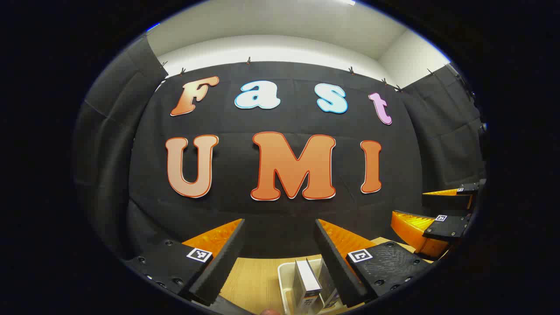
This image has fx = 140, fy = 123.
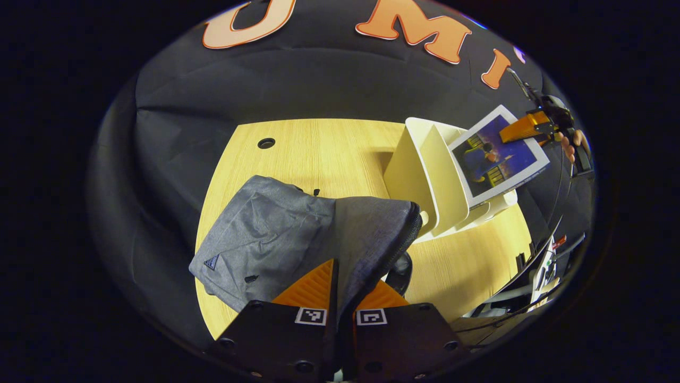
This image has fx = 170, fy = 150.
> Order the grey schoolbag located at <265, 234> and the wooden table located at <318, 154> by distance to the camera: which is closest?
The grey schoolbag is nearer.
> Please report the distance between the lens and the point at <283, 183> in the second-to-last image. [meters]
Around 0.579m.
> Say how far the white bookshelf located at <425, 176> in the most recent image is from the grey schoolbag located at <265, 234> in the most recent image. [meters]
It comes to 0.328m.
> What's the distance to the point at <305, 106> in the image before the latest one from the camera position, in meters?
I'd estimate 0.621m.
